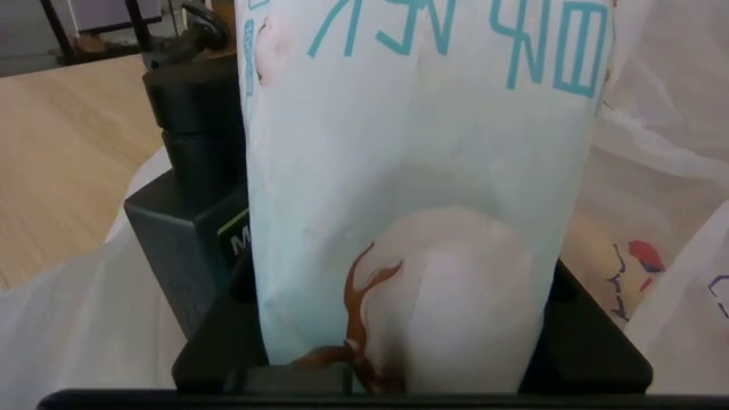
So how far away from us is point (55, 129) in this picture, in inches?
about 14.5 inches
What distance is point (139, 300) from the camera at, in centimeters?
about 20.2 centimeters
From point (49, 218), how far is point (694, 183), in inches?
about 18.9 inches
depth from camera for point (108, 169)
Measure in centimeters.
about 31.3 centimeters
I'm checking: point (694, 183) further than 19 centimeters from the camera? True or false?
true
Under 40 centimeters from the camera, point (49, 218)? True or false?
true
